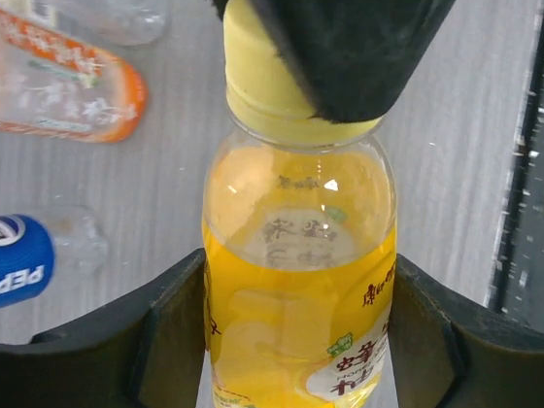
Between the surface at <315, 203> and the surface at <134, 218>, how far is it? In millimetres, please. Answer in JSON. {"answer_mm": 309}
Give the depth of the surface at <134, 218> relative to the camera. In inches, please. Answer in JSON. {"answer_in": 14.4}
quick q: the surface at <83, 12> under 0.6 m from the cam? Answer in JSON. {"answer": true}
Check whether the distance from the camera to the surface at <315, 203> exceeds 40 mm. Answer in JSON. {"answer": true}
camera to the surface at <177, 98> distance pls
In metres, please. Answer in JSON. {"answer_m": 0.348}
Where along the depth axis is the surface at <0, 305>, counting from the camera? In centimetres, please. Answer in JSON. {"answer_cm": 28.1}
